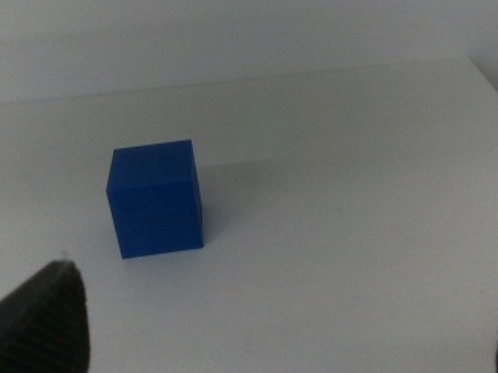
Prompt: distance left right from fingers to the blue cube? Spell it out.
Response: left sixty-six millimetres

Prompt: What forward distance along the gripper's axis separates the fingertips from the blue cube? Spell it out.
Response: two hundred fifty-seven millimetres

